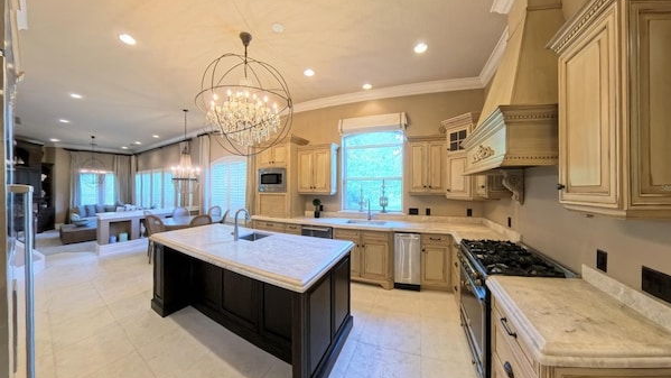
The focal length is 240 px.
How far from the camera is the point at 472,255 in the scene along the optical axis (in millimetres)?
2065

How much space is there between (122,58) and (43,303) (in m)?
3.29

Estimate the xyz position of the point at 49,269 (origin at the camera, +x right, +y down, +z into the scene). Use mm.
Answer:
(-5081, 1432, 4395)

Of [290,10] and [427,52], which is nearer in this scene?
[290,10]

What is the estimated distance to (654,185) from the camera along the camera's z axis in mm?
934

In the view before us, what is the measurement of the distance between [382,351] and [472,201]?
8.53 feet

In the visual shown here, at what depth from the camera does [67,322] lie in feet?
8.90

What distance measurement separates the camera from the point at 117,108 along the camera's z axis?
513 centimetres

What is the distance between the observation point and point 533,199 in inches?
85.3

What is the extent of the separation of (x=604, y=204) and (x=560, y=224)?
93cm

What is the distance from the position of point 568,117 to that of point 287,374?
2.61 metres

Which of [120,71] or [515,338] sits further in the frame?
[120,71]

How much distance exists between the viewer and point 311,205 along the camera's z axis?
4.89 m

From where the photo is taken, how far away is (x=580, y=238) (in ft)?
5.18

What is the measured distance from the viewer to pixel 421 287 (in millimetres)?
3397

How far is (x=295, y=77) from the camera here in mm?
3738

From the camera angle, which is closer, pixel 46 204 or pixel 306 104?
pixel 306 104

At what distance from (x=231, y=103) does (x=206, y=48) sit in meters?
0.94

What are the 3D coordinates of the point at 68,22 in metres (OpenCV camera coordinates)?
(-2.76, -1.72, 2.53)

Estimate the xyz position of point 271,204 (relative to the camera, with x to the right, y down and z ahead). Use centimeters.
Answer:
(-123, 30, 472)

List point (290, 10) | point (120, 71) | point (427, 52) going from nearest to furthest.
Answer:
point (290, 10)
point (427, 52)
point (120, 71)

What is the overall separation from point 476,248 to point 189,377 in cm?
267

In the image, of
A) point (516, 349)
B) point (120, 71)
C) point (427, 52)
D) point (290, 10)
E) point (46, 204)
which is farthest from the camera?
point (46, 204)
